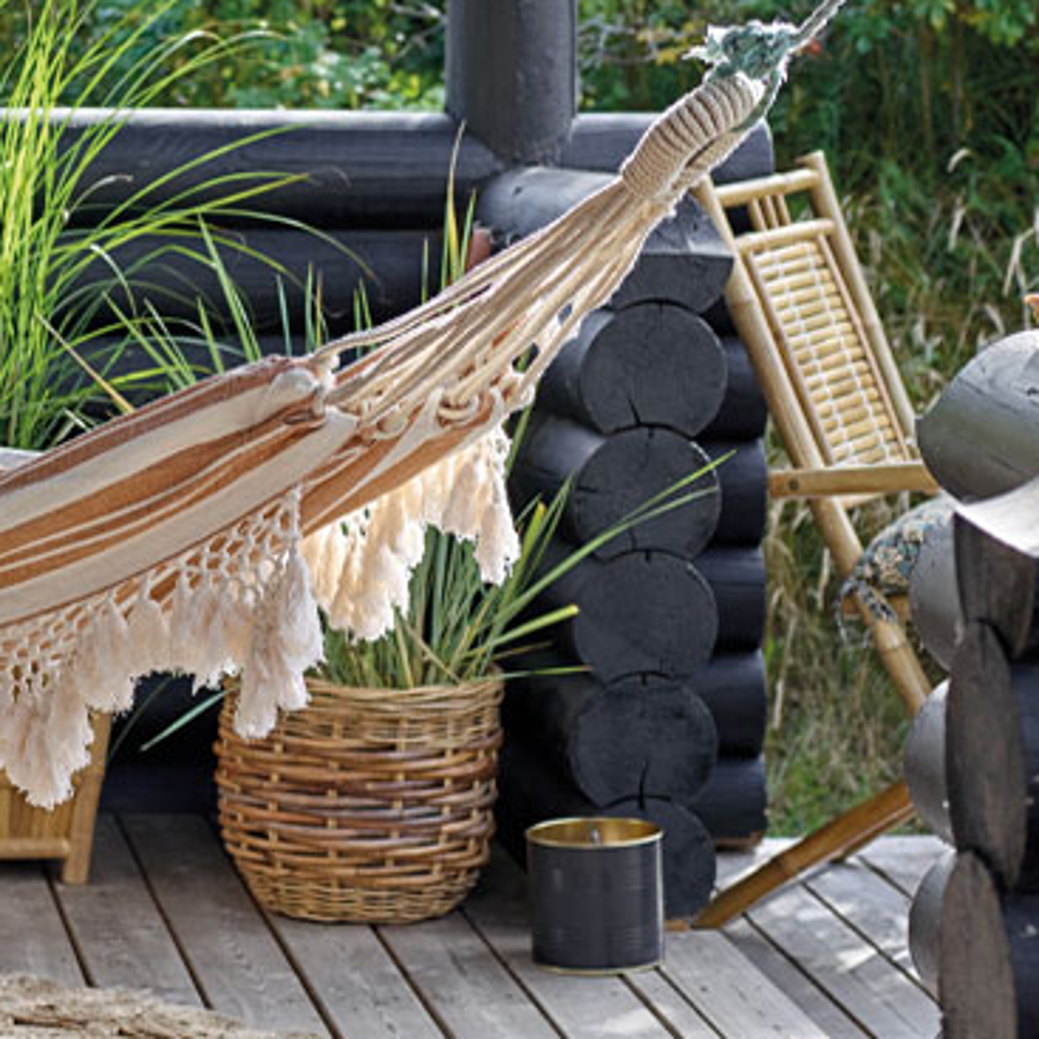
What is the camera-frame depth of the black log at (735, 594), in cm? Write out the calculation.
Edges: (725, 548), (751, 650)
True span across the view: about 14.2 cm
Span in the image = sqrt((751 - 725)^2 + (650 - 548)^2) = 105 px
Focal length: about 2580 px
Depth = focal length * true span / span in the image = 2580 * 14.2 / 105 = 348.9 cm
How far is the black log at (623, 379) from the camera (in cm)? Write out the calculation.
Edges: (547, 372), (728, 372)
True span across the view: about 22.1 cm
Span in the image = 728 - 547 = 181 px
Depth = focal length * true span / span in the image = 2580 * 22.1 / 181 = 315.0 cm
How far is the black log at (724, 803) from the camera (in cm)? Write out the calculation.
Edges: (728, 759), (728, 850)
True span across the view: about 12.3 cm
Span in the image = 850 - 759 = 91 px
Depth = focal length * true span / span in the image = 2580 * 12.3 / 91 = 348.7 cm
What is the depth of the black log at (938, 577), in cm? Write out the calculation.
Edges: (933, 520), (946, 670)
True span across the view: about 15.3 cm
Span in the image = sqrt((946 - 933)^2 + (670 - 520)^2) = 151 px
Depth = focal length * true span / span in the image = 2580 * 15.3 / 151 = 261.4 cm
